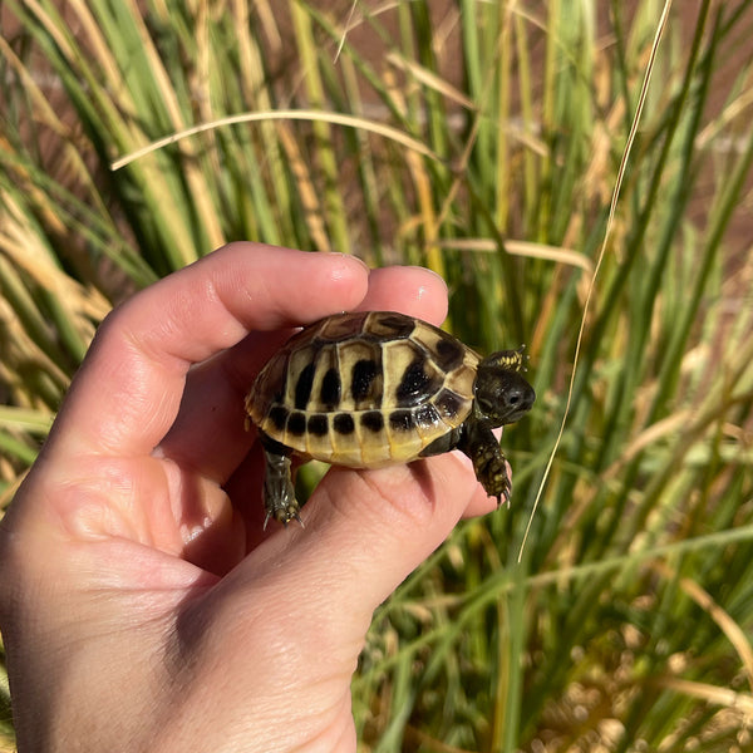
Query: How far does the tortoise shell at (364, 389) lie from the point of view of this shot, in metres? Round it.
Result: 0.20 m
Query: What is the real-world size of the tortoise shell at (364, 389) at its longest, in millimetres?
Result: 42 mm
